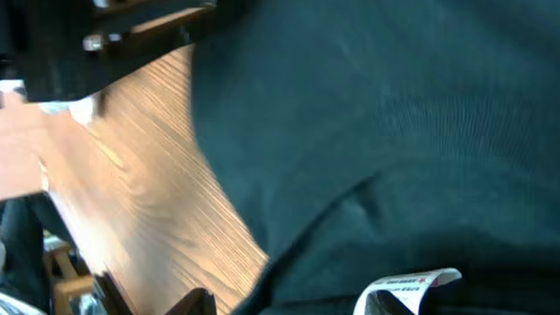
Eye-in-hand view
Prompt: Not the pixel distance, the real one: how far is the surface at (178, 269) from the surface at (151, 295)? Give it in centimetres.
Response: Straight line: 8.9 cm.

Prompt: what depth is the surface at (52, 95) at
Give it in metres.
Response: It's 0.143 m away.

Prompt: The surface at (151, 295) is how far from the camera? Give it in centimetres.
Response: It's 46.9 cm away.

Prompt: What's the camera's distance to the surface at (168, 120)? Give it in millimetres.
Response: Estimated at 383 mm.

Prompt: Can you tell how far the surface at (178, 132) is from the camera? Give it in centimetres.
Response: Somewhere near 37.0 cm.

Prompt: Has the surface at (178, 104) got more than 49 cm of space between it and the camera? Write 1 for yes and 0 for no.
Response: 0

